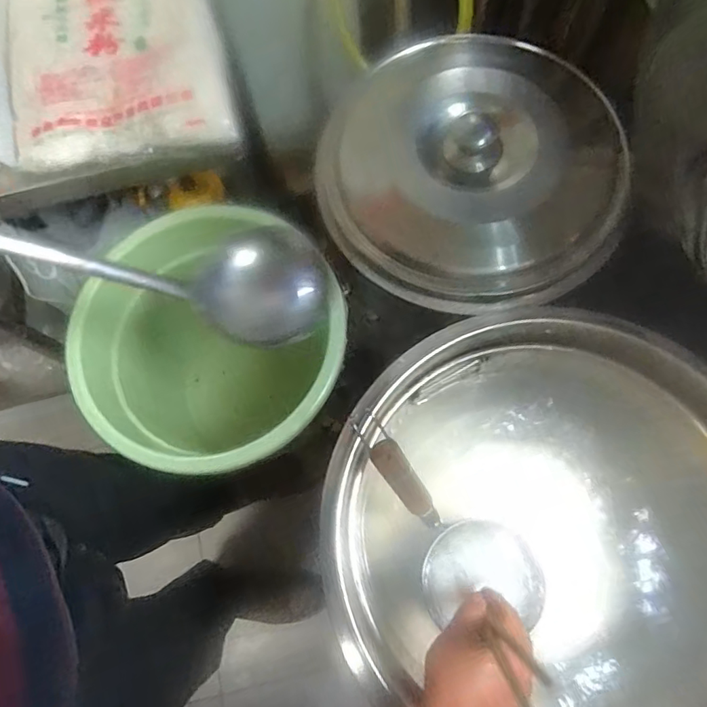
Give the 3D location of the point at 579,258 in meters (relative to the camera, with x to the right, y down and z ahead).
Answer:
(0.260, -0.109, 0.611)

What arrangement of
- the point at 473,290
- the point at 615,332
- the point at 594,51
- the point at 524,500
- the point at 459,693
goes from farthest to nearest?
1. the point at 594,51
2. the point at 524,500
3. the point at 473,290
4. the point at 615,332
5. the point at 459,693

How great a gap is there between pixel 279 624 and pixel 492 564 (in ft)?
2.492

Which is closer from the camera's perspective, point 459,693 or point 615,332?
point 459,693

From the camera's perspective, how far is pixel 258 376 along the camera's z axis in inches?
36.93

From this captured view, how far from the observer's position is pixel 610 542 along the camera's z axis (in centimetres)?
63.1

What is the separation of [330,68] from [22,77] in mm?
559

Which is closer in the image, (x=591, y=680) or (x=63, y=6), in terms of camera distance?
(x=591, y=680)

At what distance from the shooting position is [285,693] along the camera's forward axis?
117.5 cm

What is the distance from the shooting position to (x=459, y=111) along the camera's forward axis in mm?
641

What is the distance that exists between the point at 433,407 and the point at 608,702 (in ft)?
1.246

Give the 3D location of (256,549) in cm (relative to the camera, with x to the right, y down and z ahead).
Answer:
(-21.7, 43.7, 118.3)

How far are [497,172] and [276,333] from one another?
330mm

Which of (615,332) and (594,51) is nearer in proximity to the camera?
(615,332)

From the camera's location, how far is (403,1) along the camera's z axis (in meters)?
0.921

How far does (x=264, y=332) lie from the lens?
19.67 inches

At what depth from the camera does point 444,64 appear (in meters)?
0.668

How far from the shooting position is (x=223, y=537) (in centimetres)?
120.3

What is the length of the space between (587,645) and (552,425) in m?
0.249

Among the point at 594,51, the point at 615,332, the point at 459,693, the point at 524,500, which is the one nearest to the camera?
the point at 459,693

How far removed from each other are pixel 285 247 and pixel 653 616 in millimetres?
560

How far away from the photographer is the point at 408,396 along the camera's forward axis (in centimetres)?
58.2

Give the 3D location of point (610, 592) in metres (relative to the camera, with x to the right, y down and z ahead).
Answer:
(0.297, 0.276, 0.613)
